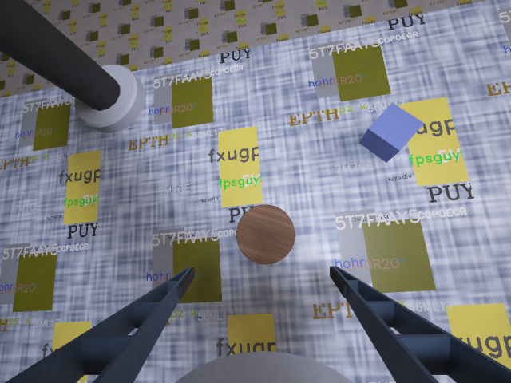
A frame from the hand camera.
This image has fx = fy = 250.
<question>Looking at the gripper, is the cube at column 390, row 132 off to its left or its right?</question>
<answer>right</answer>
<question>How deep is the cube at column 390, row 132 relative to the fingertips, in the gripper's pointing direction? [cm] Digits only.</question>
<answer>8.1</answer>
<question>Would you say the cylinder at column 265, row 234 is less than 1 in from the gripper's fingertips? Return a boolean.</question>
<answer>false</answer>
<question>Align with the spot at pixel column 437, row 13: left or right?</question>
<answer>right</answer>
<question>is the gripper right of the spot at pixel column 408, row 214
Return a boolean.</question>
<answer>false</answer>
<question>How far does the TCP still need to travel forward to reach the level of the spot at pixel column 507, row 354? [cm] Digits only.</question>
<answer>4.6</answer>
